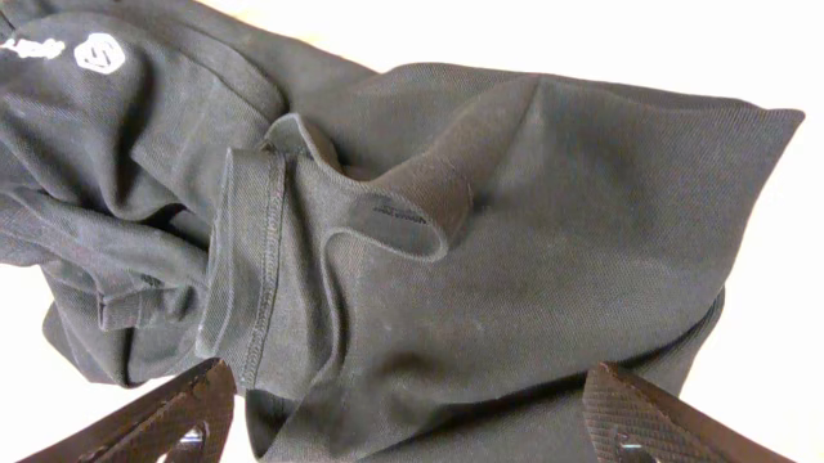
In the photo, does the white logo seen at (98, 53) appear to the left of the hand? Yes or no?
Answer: yes
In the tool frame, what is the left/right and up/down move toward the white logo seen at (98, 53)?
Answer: left: 13.5 cm / up: 6.6 cm
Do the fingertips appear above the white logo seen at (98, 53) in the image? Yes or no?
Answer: no
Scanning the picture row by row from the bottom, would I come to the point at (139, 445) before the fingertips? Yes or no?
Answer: yes
